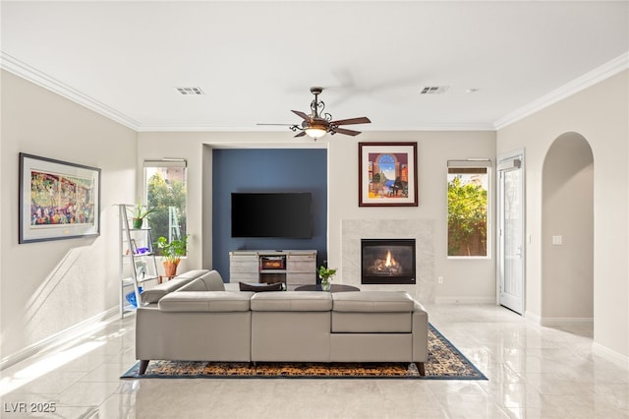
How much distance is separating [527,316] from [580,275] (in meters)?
0.87

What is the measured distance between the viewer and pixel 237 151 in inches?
301

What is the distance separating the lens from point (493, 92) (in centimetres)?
513

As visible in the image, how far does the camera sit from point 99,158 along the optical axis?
5.70 m

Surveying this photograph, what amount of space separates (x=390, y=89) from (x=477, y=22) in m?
1.77

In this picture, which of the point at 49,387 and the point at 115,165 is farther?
the point at 115,165

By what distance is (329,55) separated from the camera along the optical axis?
3.88 m

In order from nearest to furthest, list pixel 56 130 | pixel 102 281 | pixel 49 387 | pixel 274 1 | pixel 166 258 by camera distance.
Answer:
pixel 274 1 → pixel 49 387 → pixel 56 130 → pixel 102 281 → pixel 166 258

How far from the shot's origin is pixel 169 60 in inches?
158

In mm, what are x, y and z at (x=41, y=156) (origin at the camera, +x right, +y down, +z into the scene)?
(-2884, -556, 4457)

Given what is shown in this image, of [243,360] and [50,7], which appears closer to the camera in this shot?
[50,7]

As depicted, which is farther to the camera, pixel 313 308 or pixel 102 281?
pixel 102 281

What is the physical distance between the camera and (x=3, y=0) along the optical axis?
9.47 ft

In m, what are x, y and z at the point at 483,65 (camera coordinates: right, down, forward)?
(1.67, -1.43, 4.17)

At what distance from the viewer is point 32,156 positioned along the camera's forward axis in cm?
428

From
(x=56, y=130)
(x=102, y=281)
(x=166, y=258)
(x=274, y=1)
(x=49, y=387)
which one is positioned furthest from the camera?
(x=166, y=258)

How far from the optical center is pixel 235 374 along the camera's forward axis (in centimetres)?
366

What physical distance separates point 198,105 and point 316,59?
2.37 meters

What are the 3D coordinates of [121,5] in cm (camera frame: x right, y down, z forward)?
(-136, -143, 296)

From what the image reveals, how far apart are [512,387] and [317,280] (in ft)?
13.6

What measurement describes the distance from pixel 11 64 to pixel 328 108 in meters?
3.58

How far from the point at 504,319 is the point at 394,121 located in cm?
332

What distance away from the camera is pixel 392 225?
6902 mm
